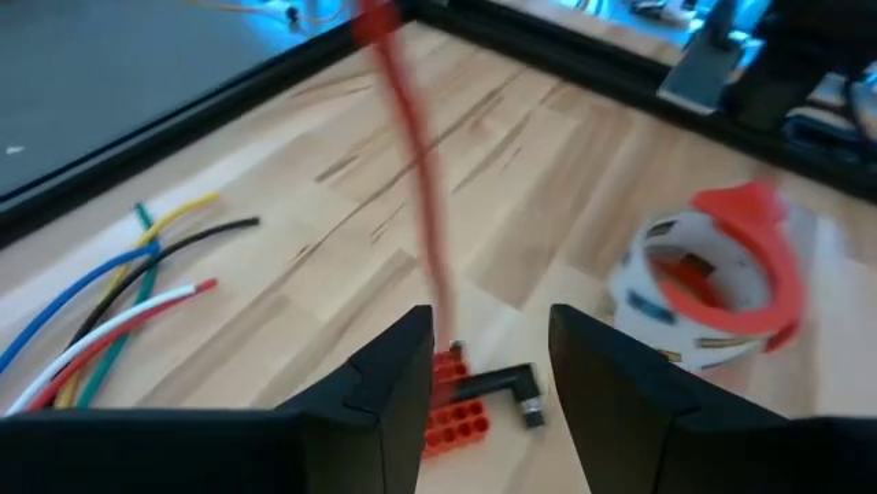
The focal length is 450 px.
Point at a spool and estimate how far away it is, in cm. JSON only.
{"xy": [705, 279], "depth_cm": 28.6}
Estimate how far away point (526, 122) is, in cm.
39.5
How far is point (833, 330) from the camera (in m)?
0.284
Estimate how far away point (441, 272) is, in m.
0.280
